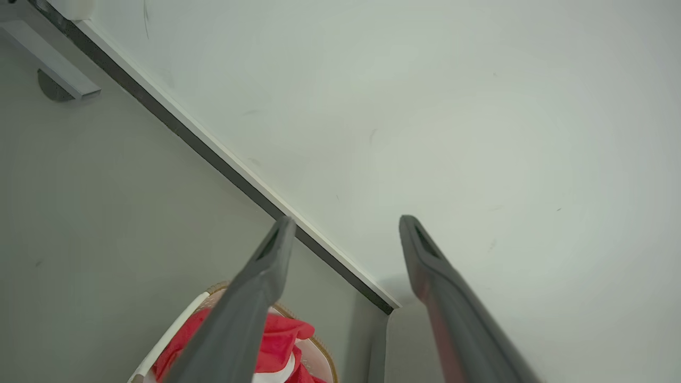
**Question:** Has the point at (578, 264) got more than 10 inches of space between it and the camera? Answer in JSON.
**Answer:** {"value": true}

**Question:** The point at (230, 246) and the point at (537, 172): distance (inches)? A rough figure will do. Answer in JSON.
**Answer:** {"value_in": 28}

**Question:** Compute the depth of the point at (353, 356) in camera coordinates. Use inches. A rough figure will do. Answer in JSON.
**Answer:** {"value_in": 28}

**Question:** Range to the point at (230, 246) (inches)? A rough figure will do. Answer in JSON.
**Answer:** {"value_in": 24}

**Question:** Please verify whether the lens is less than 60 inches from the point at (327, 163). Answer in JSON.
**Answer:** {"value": true}

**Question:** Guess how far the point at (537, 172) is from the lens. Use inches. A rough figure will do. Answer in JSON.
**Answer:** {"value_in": 22}

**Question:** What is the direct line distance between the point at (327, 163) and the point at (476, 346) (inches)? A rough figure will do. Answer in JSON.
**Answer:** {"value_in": 23}

